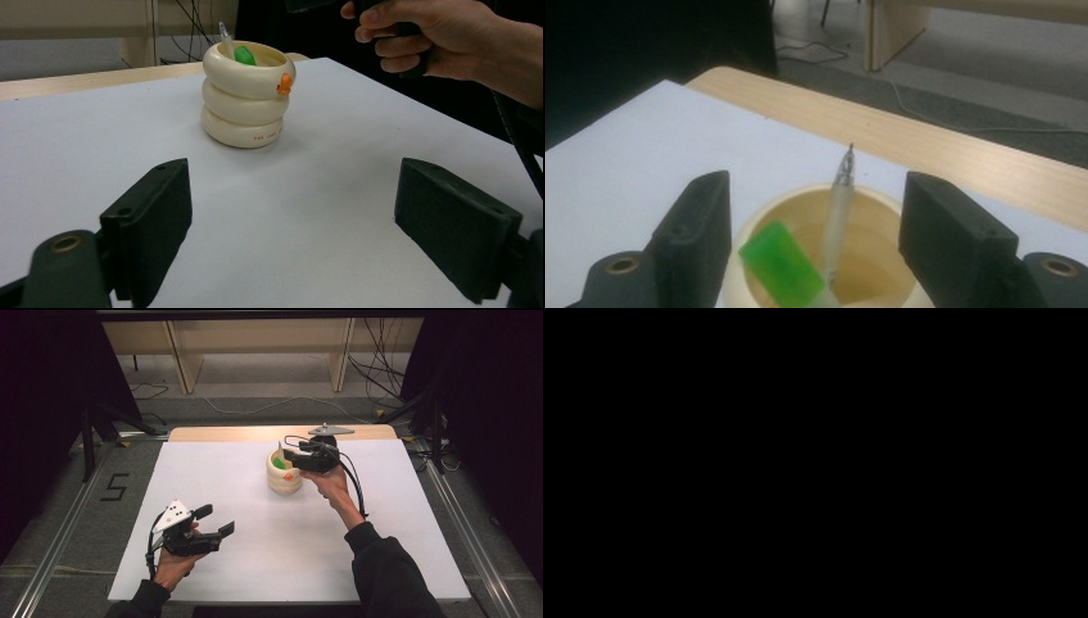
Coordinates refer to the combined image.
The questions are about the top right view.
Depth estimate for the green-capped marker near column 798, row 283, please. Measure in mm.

164 mm.

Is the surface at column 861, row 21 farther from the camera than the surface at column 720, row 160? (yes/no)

Yes.

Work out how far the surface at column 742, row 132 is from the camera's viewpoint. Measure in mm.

405 mm.

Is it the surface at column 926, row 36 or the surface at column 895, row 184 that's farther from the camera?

The surface at column 926, row 36.

